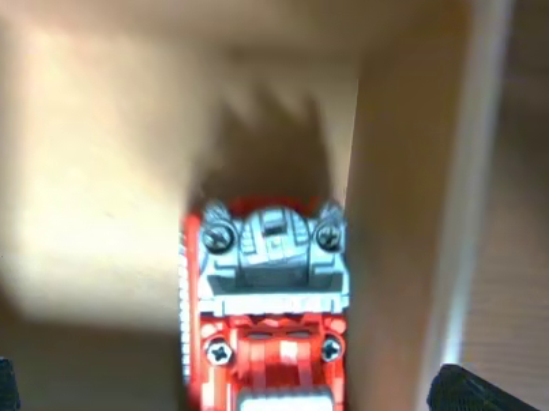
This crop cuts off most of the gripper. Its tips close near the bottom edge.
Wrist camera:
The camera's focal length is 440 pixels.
With respect to the gripper tips, the lateral displacement of the red toy car at pixel (x=264, y=359) is 1.7 cm to the right.
